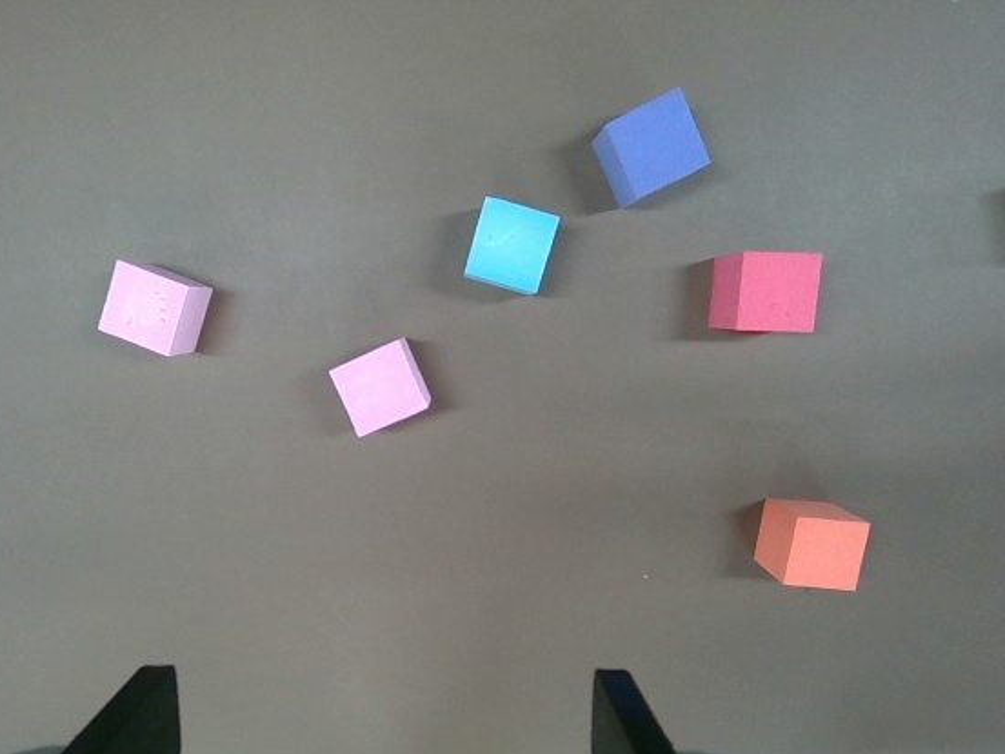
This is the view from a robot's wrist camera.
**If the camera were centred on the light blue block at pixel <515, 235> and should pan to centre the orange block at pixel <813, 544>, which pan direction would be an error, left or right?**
left

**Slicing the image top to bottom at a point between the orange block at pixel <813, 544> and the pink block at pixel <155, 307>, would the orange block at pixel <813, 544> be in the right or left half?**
right

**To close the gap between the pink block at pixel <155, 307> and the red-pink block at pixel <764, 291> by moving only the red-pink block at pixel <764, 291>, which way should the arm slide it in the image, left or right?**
left

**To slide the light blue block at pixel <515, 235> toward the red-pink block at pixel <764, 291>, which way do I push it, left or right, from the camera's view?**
right

